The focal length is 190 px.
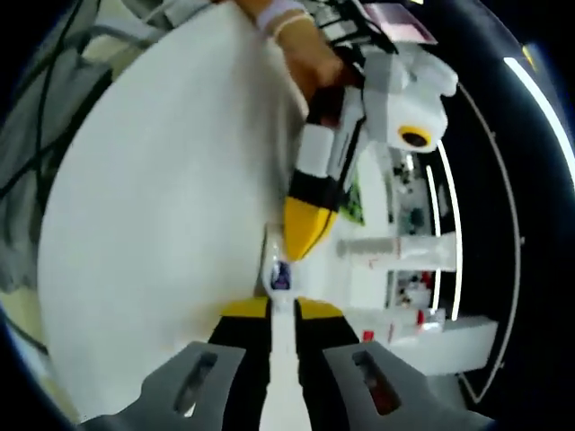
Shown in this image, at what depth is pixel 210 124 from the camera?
0.104 m

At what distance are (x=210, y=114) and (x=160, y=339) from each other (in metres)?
0.134

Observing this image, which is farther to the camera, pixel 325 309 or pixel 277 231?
pixel 277 231

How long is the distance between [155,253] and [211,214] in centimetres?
4.0

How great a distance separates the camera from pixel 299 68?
128 millimetres

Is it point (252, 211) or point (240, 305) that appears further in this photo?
point (252, 211)

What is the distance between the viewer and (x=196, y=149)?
96 mm

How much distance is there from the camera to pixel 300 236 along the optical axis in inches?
5.30

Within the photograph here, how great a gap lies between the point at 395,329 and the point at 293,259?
168mm

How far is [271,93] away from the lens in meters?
0.160

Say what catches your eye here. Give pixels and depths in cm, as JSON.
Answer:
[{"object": "sachet", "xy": [280, 268], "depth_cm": 13.8}]

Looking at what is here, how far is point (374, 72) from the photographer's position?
96 mm

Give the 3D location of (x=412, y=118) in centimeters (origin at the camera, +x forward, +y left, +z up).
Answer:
(9.8, -8.8, 6.7)

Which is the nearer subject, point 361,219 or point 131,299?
point 131,299

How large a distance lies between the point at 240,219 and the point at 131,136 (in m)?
0.083

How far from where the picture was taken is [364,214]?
426mm

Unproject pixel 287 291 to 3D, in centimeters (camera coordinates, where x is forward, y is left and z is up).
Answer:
(14.4, -0.2, -6.1)

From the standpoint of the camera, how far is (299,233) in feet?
0.441
